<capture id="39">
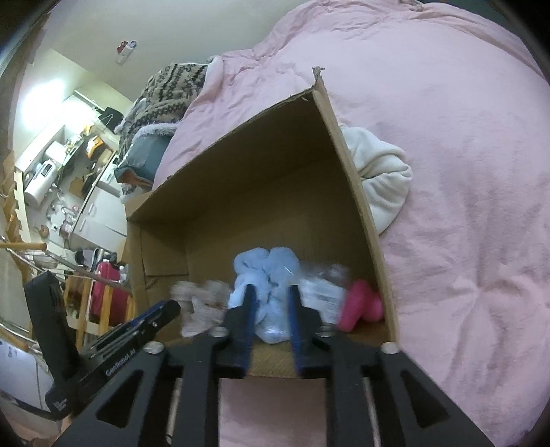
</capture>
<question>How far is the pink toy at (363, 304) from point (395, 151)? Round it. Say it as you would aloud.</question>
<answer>sixteen centimetres</answer>
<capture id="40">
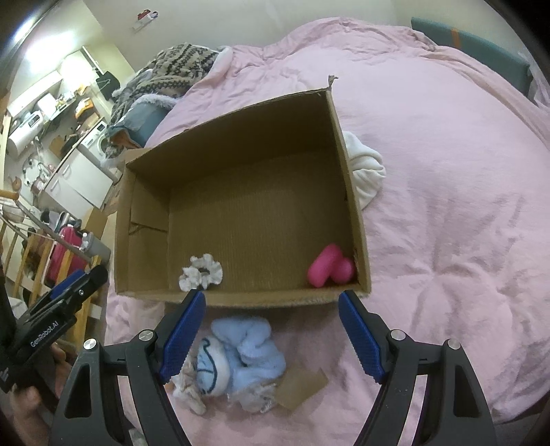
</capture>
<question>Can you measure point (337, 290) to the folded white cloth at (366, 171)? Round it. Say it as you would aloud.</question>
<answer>sixteen centimetres</answer>
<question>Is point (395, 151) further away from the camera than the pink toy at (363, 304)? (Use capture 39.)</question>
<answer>yep</answer>
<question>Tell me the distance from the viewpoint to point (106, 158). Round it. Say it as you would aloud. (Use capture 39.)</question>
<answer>two hundred seventeen centimetres</answer>
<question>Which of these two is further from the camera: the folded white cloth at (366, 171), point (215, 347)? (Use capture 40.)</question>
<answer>the folded white cloth at (366, 171)</answer>
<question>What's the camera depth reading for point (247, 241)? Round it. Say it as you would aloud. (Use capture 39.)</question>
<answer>twenty-six centimetres</answer>
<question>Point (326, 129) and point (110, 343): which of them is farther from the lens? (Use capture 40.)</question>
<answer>point (110, 343)</answer>
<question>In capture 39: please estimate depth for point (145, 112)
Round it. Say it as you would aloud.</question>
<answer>fifty-six centimetres</answer>
